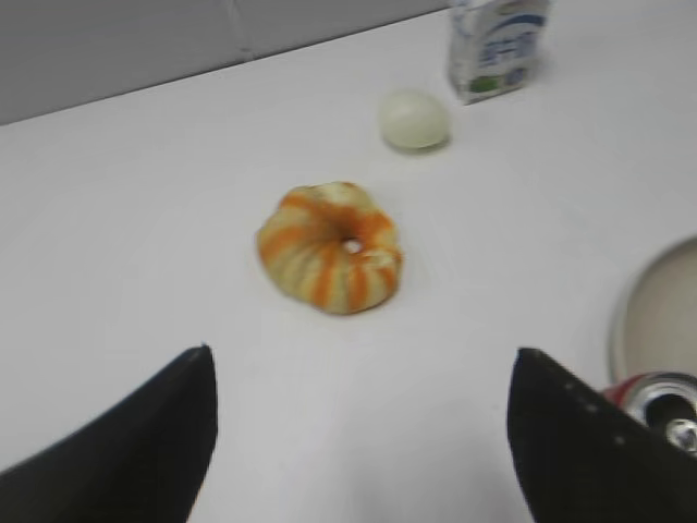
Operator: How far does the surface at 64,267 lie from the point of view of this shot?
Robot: I'd estimate 40.4 centimetres.
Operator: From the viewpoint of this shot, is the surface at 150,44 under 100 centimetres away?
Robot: Yes
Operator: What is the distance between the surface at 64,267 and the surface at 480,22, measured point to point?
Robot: roughly 35.9 centimetres
